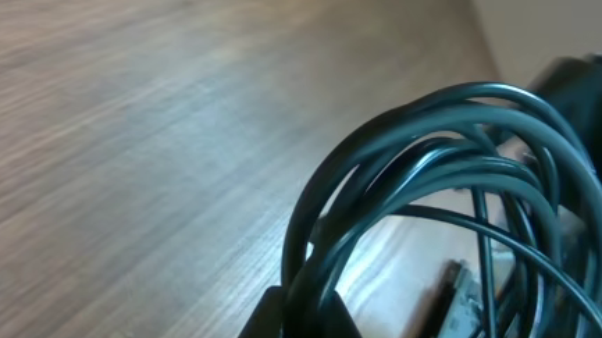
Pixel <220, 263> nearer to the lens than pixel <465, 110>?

nope

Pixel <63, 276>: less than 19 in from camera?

yep

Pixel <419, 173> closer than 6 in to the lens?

yep

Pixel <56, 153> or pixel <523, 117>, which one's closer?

pixel <523, 117>

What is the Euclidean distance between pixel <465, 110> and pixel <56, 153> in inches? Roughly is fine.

9 in

